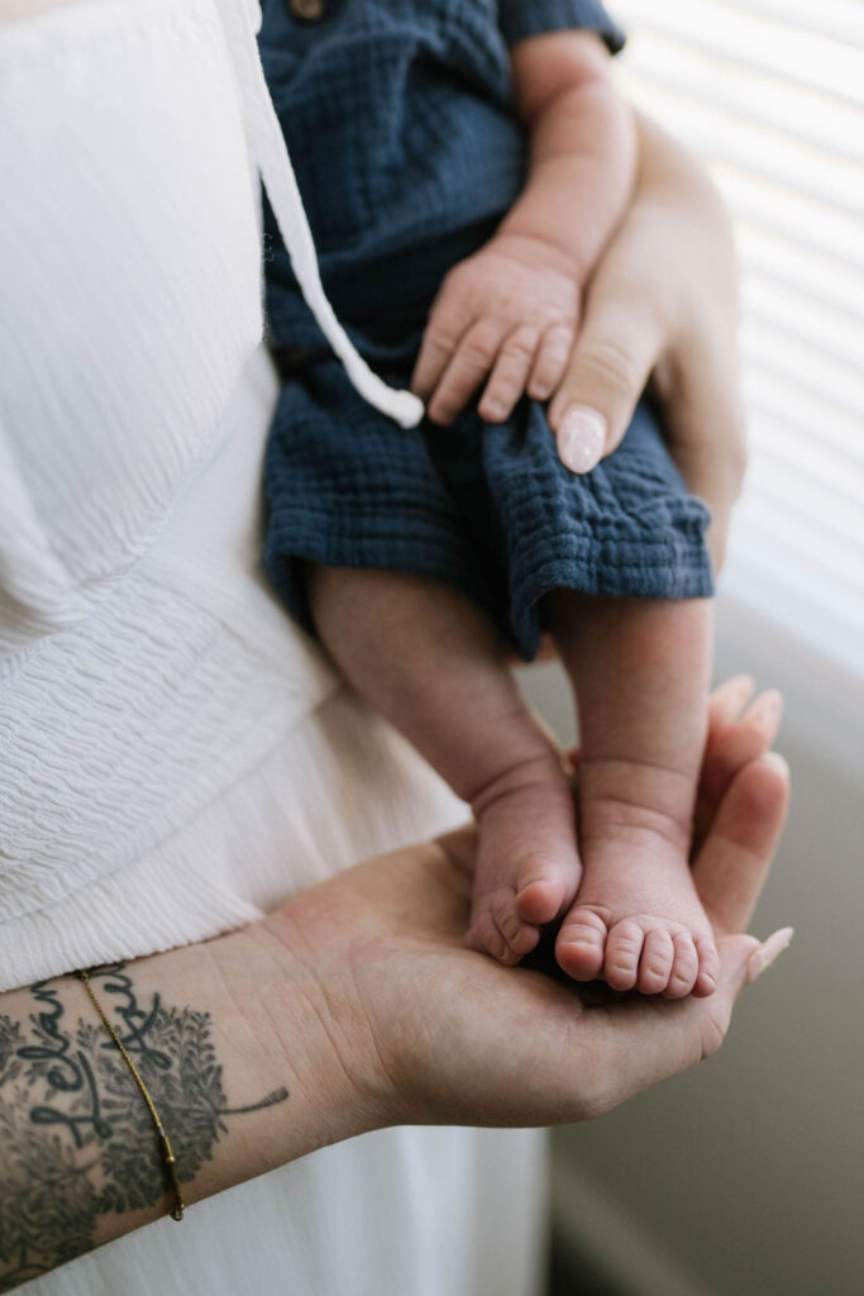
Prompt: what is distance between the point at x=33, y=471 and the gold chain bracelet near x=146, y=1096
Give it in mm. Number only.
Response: 152

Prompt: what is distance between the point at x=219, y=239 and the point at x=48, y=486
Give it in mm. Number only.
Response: 55

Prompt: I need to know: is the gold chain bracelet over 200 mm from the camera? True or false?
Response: true

